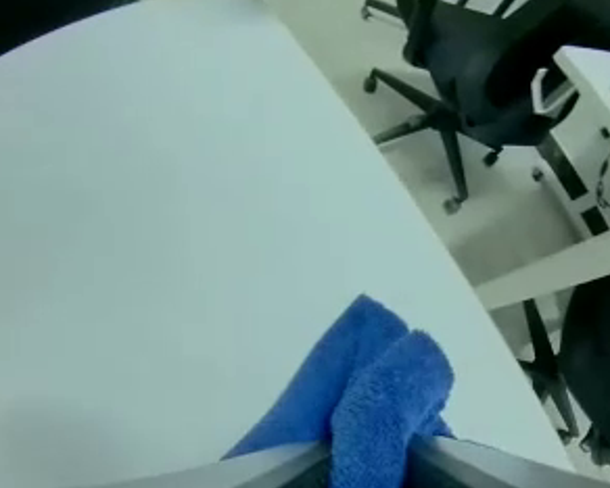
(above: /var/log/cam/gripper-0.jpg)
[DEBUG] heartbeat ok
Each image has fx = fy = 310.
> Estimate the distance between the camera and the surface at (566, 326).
Depth: 48.0 centimetres.
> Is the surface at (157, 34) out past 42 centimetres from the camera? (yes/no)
no
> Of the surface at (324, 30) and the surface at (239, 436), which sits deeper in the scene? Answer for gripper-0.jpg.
Looks like the surface at (324, 30).
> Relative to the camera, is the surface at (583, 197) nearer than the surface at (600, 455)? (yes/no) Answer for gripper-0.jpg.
no
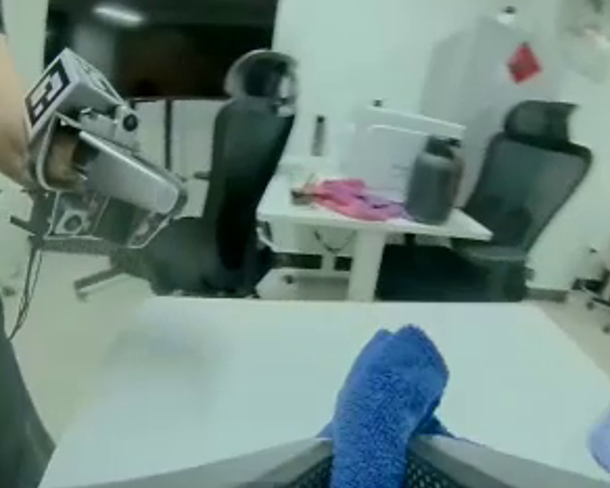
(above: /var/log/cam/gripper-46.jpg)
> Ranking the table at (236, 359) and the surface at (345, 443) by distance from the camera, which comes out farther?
The farther one is the table at (236, 359).
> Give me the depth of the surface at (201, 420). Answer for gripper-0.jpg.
Approximately 10.7 centimetres.
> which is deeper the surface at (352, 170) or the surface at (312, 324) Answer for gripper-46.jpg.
I think the surface at (352, 170).
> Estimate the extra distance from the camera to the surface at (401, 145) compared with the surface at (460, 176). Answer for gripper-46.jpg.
Approximately 11.0 centimetres.
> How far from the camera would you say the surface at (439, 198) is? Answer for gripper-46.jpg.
It's 70.5 centimetres away.
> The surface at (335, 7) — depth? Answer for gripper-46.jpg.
151.0 centimetres.
